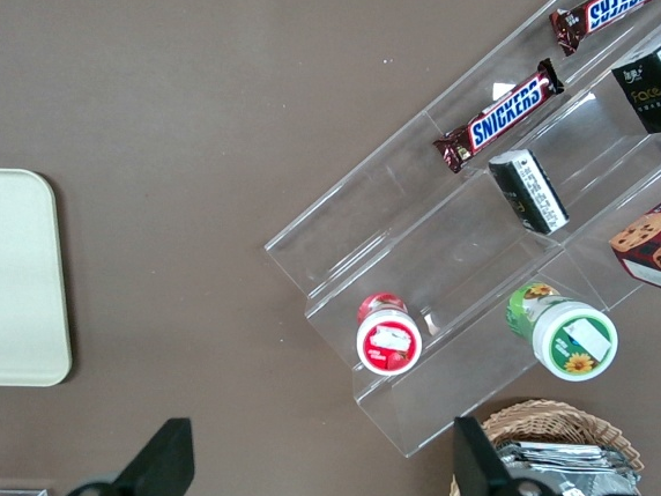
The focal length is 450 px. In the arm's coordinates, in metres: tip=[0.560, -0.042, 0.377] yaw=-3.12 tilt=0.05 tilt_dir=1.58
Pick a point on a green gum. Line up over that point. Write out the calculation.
Green gum: pixel (561, 334)
Going straight down, the gripper lands at: (346, 255)
Error right in the image ~ 0.155 m
Error up in the image ~ -0.024 m
Image right, in the arm's axes = (cos(yaw), sin(yaw)) = (cos(-3.12), sin(-3.12)) = (-1.000, -0.022)
Image up, in the arm's axes = (-sin(yaw), cos(yaw)) = (0.022, -1.000)
Move = error right * image right + error up * image up = 0.155 * (-1.000, -0.022) + (-0.024) * (0.022, -1.000) = (-0.156, 0.021) m
New position = tip + move = (0.560, -0.042) + (-0.156, 0.021) = (0.404, -0.021) m
Distance to move = sqrt((-0.156)**2 + 0.021**2) = 0.157 m
Already lined up (within 0.02 m)? 0.157 >= 0.02, so no
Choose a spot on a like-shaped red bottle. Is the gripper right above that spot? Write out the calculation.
Like-shaped red bottle: pixel (387, 333)
Going straight down, the gripper lands at: (346, 255)
Error right in the image ~ 0.036 m
Error up in the image ~ -0.041 m
Image right, in the arm's axes = (cos(yaw), sin(yaw)) = (cos(-3.12), sin(-3.12)) = (-1.000, -0.022)
Image up, in the arm's axes = (-sin(yaw), cos(yaw)) = (0.022, -1.000)
Move = error right * image right + error up * image up = 0.036 * (-1.000, -0.022) + (-0.041) * (0.022, -1.000) = (-0.037, 0.040) m
New position = tip + move = (0.560, -0.042) + (-0.037, 0.040) = (0.523, -0.002) m
Distance to move = sqrt((-0.037)**2 + 0.040**2) = 0.054 m
Lined up (within 0.02 m)? 0.054 >= 0.02, so no
